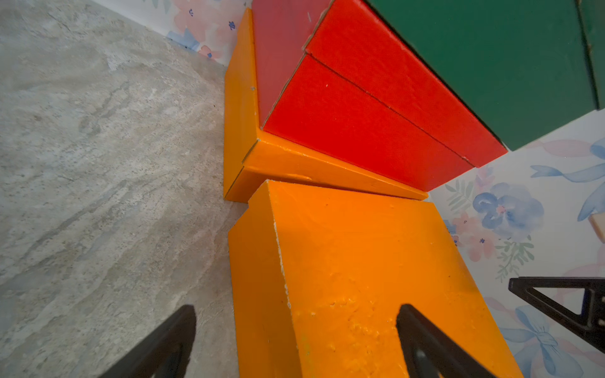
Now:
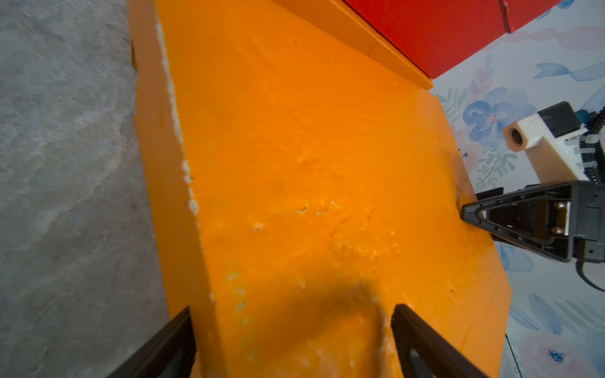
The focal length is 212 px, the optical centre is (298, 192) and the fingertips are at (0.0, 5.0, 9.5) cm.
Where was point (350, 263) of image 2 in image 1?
[361, 338]
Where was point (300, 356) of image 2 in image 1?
out of view
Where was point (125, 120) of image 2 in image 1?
[217, 233]
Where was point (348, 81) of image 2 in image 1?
[356, 214]
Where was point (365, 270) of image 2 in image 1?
[371, 344]
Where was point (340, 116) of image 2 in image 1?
[349, 242]
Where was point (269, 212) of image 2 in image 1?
[316, 306]
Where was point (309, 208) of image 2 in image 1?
[336, 303]
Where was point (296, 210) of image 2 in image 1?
[329, 305]
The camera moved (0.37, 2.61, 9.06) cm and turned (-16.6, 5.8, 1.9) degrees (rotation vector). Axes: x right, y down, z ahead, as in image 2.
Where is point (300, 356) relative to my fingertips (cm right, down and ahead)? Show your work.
Match in image 1: out of view, so can't triangulate
Depth ≈ 7.9 cm
Right of the camera ≈ 0.1 cm
Down from the camera ≈ 5.7 cm
Offset = (right, down, depth) - fingertips = (0.1, 5.7, 7.9) - (0.0, 5.0, 9.5) = (0.1, 0.7, -1.6) cm
Between the fingers? yes
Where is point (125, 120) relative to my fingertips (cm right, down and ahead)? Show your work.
Match in image 1: (217, 233)
Lens distortion: small
Without the rotation = (217, 233) rotated by (16.6, -5.8, -1.9) degrees = (193, 175)
Parallax in x = 193 - 125 = 68 px
Pixels from centre = 193 - 298 = -105 px
Depth = (focal length · move right - pixels from centre · move ahead) / parallax = (212 · 0.37 - (-105) · 9.06) / 68 = (78.44 - (-951.3)) / 68 = 1029.74 / 68 = 15.1 cm
Right of the camera ≈ -12.4 cm
Down from the camera ≈ -4.8 cm
Offset = (right, down, depth) - fingertips = (-12.4, -4.8, 15.1) - (0.0, 5.0, 9.5) = (-12.4, -9.8, 5.6) cm
Between the fingers? no
